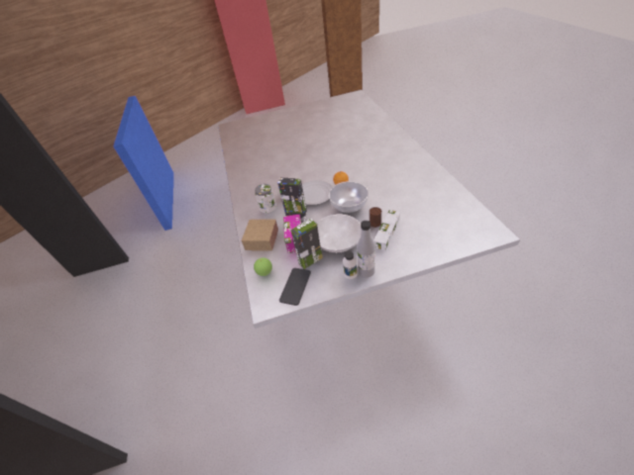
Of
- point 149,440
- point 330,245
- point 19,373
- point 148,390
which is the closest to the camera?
point 330,245

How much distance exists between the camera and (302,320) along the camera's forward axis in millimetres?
1850

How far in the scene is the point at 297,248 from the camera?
3.825 ft

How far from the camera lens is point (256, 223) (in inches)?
53.24

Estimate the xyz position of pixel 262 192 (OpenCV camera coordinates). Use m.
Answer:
(-0.229, -0.188, 1.402)

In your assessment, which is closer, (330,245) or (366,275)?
(366,275)

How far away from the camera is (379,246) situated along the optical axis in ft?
4.08

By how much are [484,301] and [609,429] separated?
0.68 m

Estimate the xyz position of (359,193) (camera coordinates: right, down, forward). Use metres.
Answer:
(0.182, -0.191, 1.455)

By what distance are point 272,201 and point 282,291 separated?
1.487ft

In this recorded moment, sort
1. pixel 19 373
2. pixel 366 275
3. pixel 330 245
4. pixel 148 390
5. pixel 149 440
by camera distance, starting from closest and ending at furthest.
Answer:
pixel 366 275 → pixel 330 245 → pixel 149 440 → pixel 148 390 → pixel 19 373

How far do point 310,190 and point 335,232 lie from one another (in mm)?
306

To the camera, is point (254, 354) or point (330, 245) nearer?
point (330, 245)

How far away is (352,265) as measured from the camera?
1124 mm

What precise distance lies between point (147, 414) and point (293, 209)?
120.2 cm

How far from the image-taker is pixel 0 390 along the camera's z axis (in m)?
1.77

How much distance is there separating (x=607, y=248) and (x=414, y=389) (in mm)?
1447

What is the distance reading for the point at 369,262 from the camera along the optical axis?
1.12 metres

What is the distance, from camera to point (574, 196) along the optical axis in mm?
2275

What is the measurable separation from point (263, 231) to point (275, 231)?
0.06m

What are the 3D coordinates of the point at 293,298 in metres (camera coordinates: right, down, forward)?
(-0.079, 0.205, 1.135)

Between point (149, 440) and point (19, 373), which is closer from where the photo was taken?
point (149, 440)

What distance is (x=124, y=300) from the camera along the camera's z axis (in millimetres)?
2097
